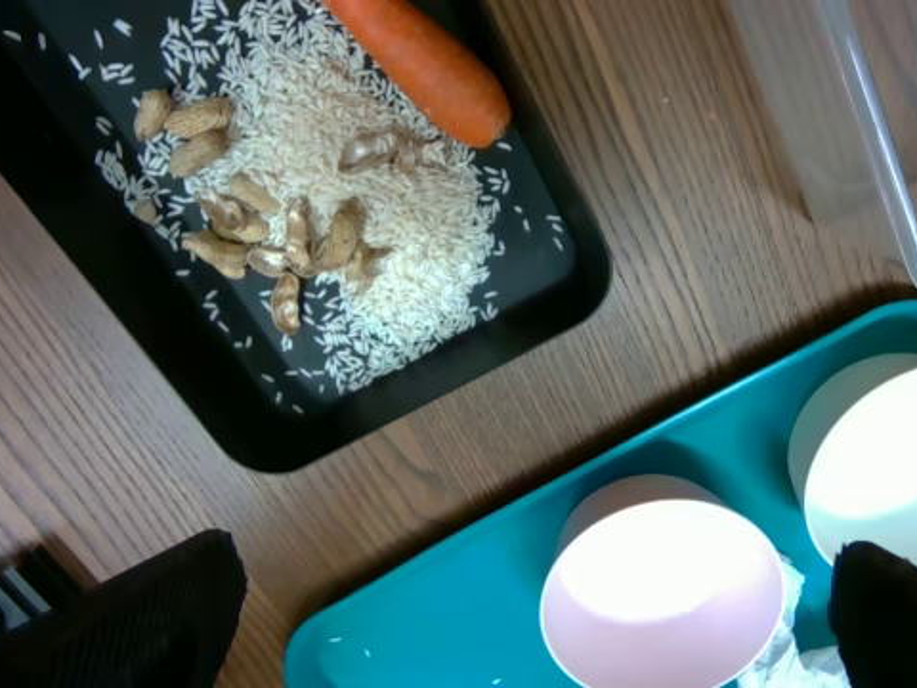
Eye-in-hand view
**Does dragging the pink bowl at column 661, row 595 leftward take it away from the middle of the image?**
no

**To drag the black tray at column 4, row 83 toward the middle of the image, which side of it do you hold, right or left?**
right

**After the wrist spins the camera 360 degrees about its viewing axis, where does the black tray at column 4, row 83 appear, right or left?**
left

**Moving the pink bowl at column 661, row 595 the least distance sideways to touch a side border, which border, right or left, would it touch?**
right

